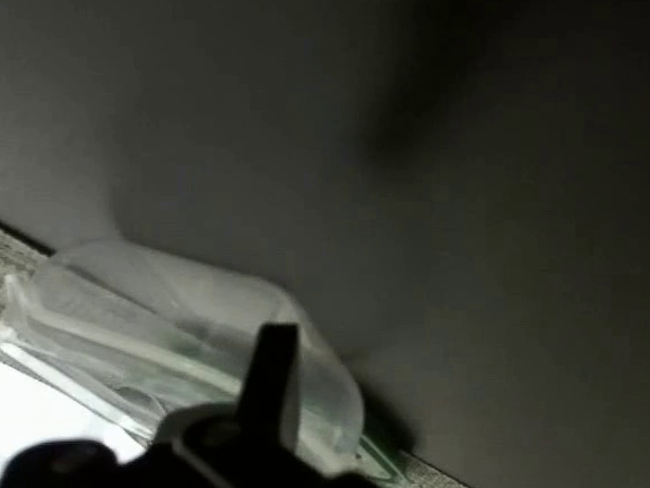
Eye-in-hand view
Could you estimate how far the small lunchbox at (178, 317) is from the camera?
About 212 millimeters.

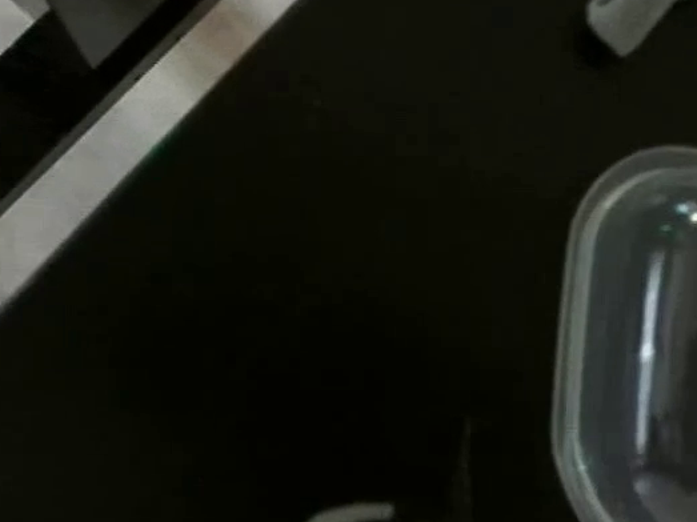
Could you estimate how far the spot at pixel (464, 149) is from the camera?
About 202 millimeters.

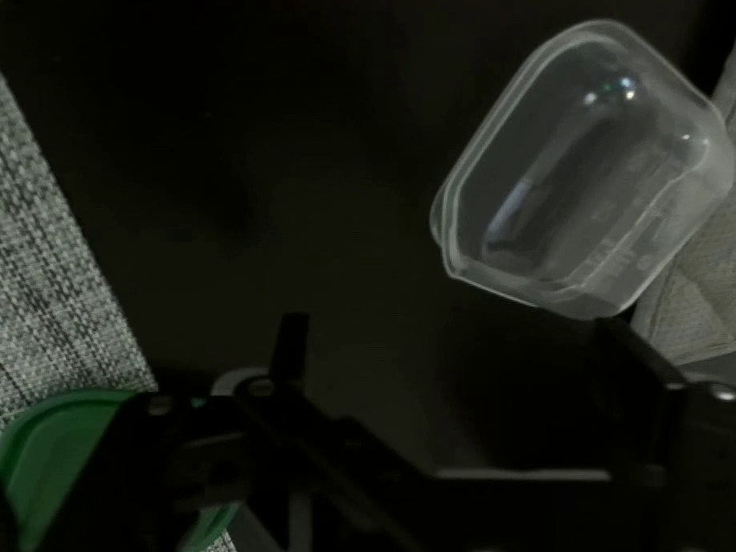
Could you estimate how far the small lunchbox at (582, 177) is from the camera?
About 201 millimeters.

